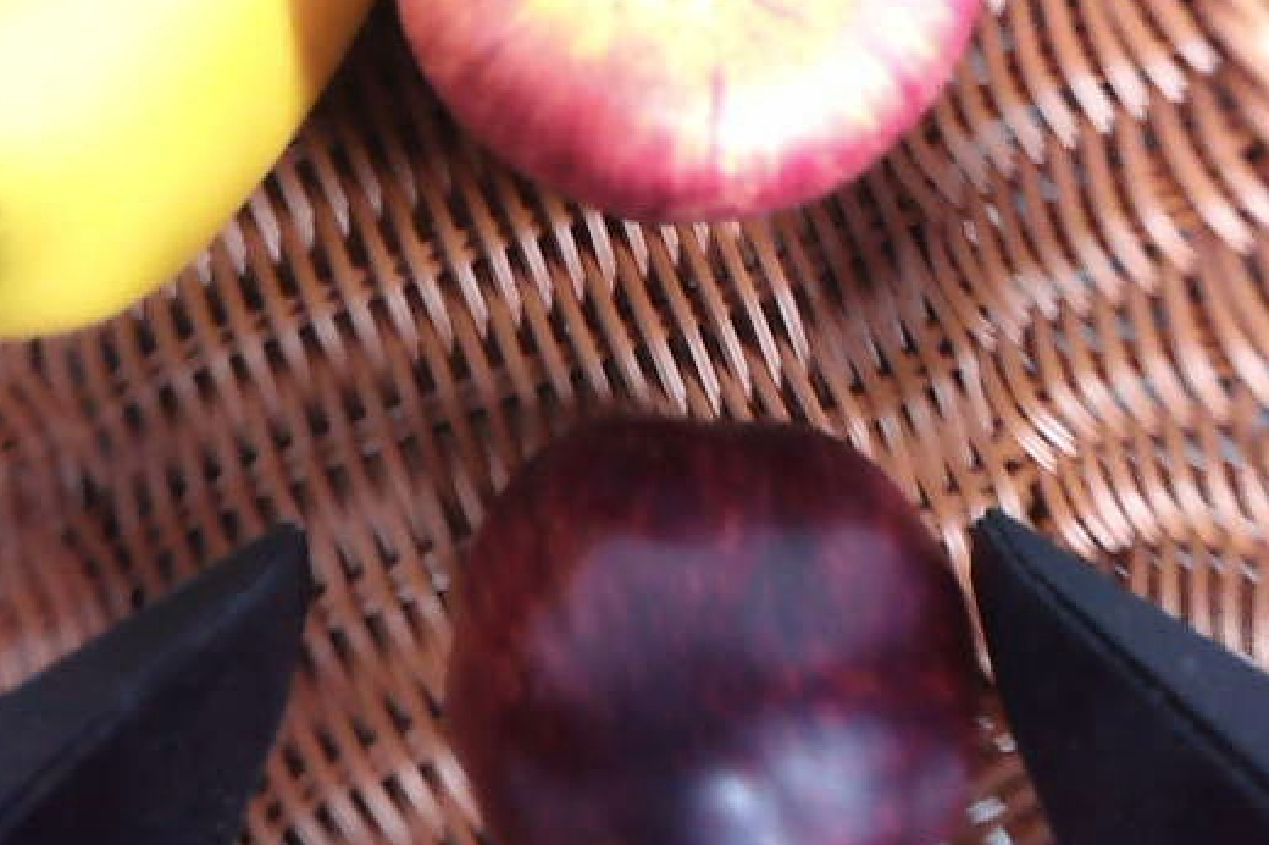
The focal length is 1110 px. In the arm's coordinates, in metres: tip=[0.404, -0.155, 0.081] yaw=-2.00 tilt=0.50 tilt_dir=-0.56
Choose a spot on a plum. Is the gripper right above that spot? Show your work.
Plum: pixel (704, 645)
Going straight down, the gripper lands at: (654, 549)
Error right in the image ≈ 0.004 m
Error up in the image ≈ -0.008 m
Image right, in the arm's axes = (cos(yaw), sin(yaw)) = (cos(-2.00), sin(-2.00)) = (-0.416, -0.909)
Image up, in the arm's axes = (-sin(yaw), cos(yaw)) = (0.909, -0.416)
Move = error right * image right + error up * image up = 0.004 * (-0.416, -0.909) + (-0.008) * (0.909, -0.416) = (-0.009, 0.000) m
New position = tip + move = (0.404, -0.155) + (-0.009, 0.000) = (0.395, -0.155) m
Distance to move = sqrt((-0.009)^2 + 0.000^2) = 0.009 m
Lined up (within 0.02 m)? 0.009 < 0.02, so yes
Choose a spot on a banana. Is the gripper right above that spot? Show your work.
Banana: pixel (113, 40)
Going straight down, the gripper lands at: (654, 549)
Error right in the image ≈ -0.054 m
Error up in the image ≈ 0.050 m
Image right, in the arm's axes = (cos(yaw), sin(yaw)) = (cos(-2.00), sin(-2.00)) = (-0.416, -0.909)
Image up, in the arm's axes = (-sin(yaw), cos(yaw)) = (0.909, -0.416)
Move = error right * image right + error up * image up = -0.054 * (-0.416, -0.909) + 0.050 * (0.909, -0.416) = (0.068, 0.028) m
New position = tip + move = (0.404, -0.155) + (0.068, 0.028) = (0.472, -0.127) m
Distance to move = sqrt(0.068^2 + 0.028^2) = 0.074 m
Lined up (within 0.02 m)? 0.074 >= 0.02, so no
